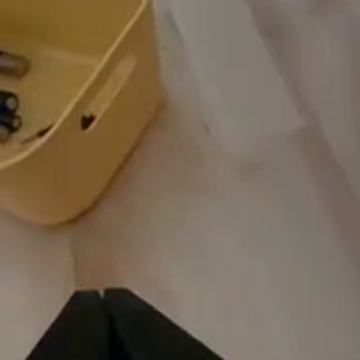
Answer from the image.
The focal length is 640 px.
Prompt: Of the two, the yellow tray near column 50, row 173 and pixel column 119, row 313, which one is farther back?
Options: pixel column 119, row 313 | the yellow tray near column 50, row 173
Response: the yellow tray near column 50, row 173

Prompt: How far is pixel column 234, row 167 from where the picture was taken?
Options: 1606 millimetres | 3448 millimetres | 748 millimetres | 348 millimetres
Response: 348 millimetres

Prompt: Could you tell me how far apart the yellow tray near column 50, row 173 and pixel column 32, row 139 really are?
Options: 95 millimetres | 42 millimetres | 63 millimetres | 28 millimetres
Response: 95 millimetres

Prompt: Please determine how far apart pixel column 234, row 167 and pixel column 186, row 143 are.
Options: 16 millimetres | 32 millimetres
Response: 32 millimetres

